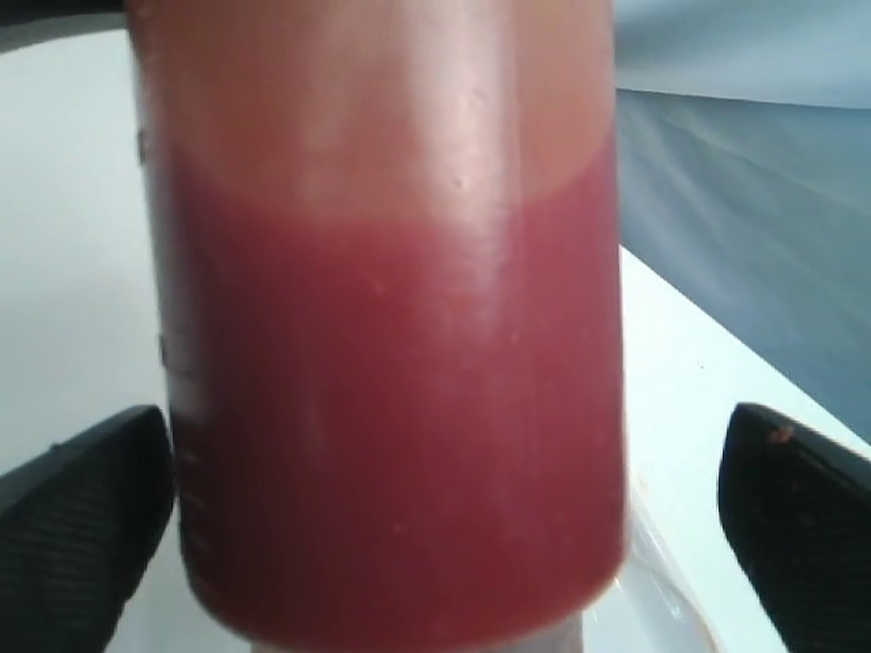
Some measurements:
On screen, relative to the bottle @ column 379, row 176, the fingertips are lower.
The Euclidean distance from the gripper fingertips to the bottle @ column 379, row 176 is 6.8 centimeters.
